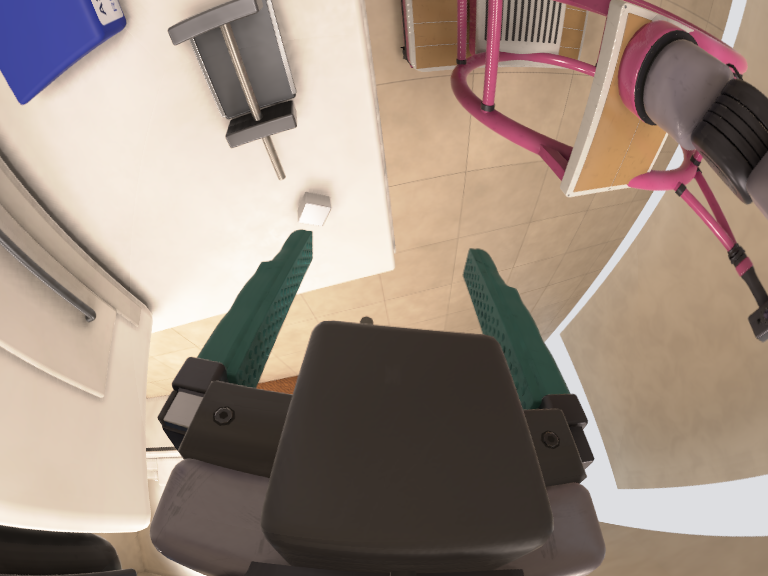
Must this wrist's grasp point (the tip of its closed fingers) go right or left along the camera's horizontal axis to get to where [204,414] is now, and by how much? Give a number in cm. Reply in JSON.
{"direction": "left", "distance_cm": 3.9}

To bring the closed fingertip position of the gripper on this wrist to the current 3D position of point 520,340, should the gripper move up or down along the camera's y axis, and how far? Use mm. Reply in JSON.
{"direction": "down", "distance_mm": 36}

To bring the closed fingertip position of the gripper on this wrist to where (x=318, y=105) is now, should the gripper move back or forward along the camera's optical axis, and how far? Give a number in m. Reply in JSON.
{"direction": "forward", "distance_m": 0.301}

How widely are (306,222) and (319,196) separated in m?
0.06

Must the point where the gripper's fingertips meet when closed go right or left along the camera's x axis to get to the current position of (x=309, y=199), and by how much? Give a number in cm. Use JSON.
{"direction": "left", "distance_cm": 14.9}

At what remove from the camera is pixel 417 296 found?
2782 mm

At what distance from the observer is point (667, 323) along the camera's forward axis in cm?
258.7

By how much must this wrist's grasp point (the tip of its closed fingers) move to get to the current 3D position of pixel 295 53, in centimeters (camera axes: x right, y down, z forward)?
(-13.5, -33.2, 21.5)

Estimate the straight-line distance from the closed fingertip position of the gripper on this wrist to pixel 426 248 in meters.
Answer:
2.11

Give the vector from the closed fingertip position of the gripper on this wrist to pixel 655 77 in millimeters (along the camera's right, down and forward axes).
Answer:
(359, -263, 89)

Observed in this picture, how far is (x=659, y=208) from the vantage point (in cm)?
240.3

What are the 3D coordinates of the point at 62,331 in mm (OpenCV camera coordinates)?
(-623, 84, 402)

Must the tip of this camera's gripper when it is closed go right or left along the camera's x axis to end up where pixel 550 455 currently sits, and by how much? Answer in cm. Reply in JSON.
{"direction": "right", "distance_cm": 3.1}

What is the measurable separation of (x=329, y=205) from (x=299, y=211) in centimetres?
6.5

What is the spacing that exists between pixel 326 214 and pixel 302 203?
54mm

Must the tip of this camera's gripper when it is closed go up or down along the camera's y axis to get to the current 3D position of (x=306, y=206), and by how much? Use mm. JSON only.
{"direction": "up", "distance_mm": 139}

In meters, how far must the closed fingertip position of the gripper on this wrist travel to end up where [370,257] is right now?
0.68

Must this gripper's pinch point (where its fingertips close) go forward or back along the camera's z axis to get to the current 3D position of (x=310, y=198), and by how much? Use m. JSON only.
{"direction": "forward", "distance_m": 0.440}

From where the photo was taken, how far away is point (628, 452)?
3.37m

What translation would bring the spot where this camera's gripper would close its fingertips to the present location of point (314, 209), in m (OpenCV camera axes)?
(-0.140, -0.136, 0.445)
